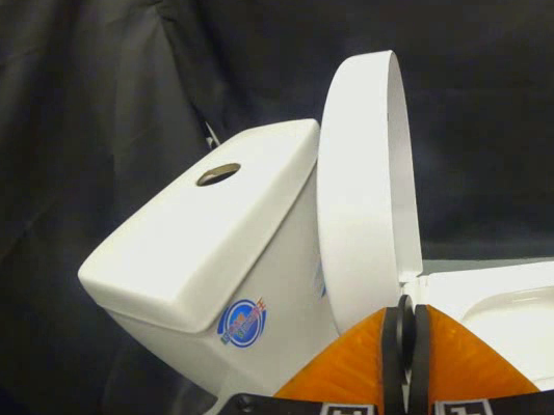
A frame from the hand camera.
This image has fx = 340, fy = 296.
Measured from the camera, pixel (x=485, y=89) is 29.0 in away.
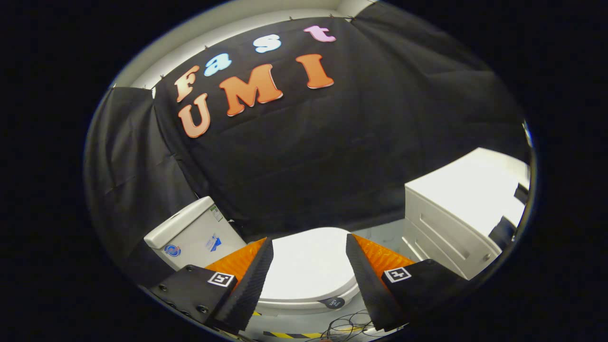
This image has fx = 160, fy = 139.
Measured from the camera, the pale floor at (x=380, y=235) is 39.1 in away.
